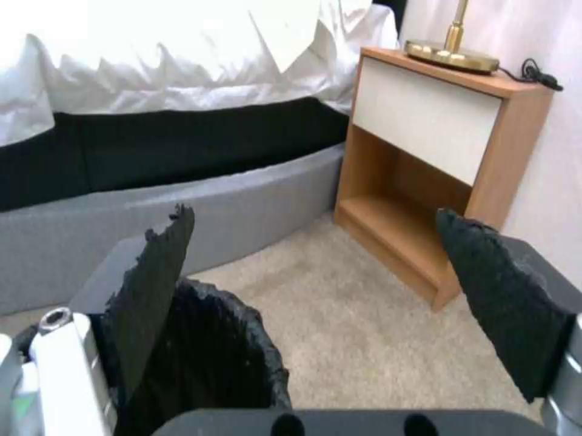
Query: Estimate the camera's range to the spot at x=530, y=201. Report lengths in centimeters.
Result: about 83.4 centimeters
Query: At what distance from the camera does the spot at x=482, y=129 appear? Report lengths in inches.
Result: about 24.2 inches
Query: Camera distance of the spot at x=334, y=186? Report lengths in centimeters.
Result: about 99.9 centimeters
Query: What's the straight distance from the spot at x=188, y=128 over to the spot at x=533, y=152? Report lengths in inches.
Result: about 35.8 inches
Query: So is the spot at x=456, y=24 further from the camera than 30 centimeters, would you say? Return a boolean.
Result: true
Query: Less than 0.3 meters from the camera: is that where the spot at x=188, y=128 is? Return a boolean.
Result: false
